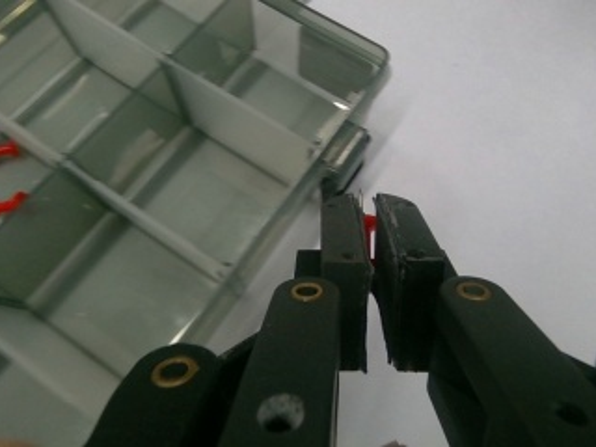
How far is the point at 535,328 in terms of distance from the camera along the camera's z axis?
0.200 feet

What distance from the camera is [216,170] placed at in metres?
0.175

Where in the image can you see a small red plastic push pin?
(371, 224)

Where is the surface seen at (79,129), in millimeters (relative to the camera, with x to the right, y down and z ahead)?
(-94, -41, 180)

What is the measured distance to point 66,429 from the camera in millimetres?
143

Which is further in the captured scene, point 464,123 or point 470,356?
point 464,123

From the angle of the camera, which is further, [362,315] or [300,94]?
[300,94]

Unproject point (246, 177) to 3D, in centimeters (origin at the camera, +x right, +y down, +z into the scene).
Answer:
(-2.1, -1.9, 17.4)

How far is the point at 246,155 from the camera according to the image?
171 millimetres

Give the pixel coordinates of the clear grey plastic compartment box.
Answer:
(211, 121)

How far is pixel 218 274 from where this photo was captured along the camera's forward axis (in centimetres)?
12.0

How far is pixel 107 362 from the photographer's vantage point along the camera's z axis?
15.0 centimetres

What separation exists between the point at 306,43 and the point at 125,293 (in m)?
0.123

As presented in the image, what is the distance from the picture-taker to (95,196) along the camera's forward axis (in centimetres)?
14.9

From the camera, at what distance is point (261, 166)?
0.563 ft

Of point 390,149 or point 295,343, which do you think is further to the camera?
point 390,149

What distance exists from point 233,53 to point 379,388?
0.151 m

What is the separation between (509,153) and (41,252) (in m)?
0.196

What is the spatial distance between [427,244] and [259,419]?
0.049 meters
